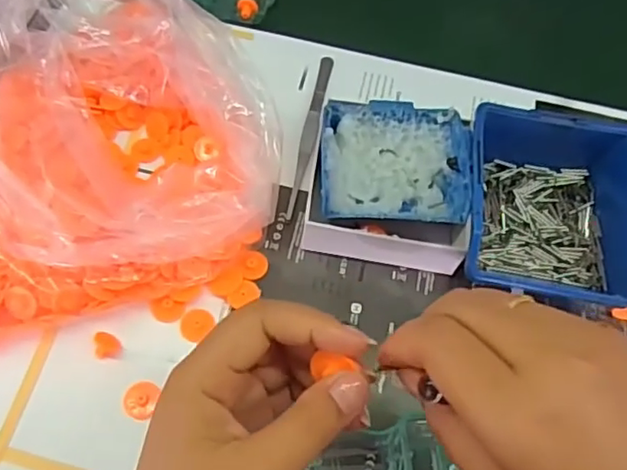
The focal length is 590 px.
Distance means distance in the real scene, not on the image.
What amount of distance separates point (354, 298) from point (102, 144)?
208 mm

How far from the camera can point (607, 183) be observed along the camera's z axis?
16.75 inches

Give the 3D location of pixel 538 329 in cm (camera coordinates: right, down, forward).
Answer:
(7.7, 3.2, 20.5)

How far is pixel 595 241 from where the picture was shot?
1.357 ft

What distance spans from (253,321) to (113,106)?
0.910 ft

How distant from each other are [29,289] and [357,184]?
0.748 ft

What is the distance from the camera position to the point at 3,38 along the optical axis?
0.369 m

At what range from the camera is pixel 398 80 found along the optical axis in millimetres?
488

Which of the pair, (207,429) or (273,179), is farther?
(273,179)

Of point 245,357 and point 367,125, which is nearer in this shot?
point 245,357

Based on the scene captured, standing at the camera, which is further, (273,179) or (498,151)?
(498,151)

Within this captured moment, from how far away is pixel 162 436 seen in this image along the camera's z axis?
22.2 cm

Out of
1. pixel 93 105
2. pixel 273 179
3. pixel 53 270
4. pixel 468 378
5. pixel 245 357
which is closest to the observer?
pixel 468 378

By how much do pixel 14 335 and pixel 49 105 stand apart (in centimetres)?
15.7

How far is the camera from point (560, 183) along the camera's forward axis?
43.8 cm

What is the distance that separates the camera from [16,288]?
35.1 centimetres

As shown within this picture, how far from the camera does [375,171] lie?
42.6 cm

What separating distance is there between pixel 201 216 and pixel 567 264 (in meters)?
0.248

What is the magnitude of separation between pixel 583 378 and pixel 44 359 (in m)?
0.309

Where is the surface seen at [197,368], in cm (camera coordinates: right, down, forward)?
(-4.5, 5.1, 22.3)

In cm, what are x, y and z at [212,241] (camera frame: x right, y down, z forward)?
(-6.5, 0.4, 37.5)

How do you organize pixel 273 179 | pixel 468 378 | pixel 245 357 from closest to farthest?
pixel 468 378 < pixel 245 357 < pixel 273 179

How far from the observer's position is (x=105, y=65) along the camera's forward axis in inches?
17.26
